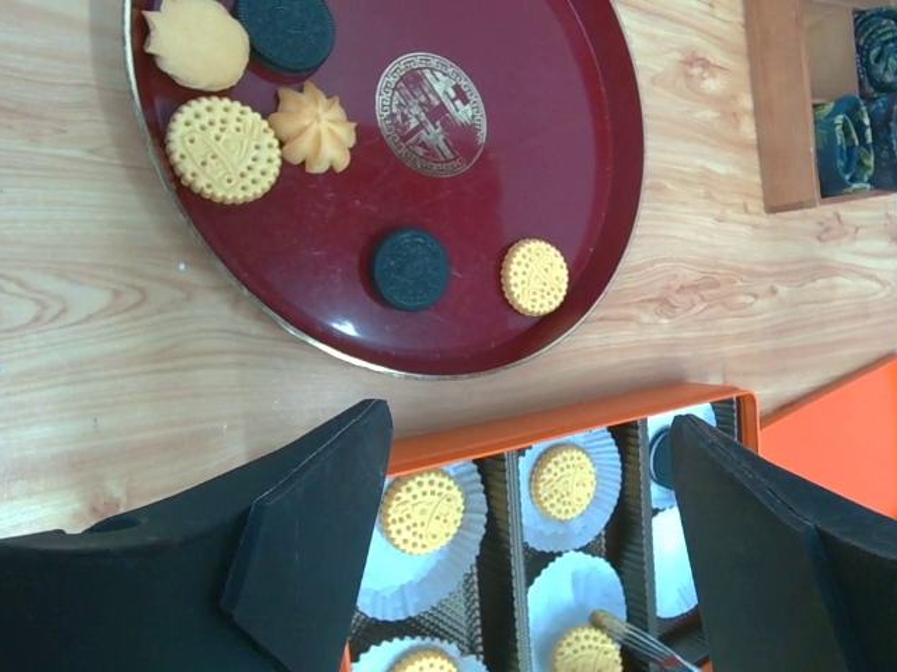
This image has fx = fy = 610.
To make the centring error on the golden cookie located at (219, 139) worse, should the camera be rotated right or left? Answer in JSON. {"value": "right"}
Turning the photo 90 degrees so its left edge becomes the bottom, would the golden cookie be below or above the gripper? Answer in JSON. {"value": "below"}
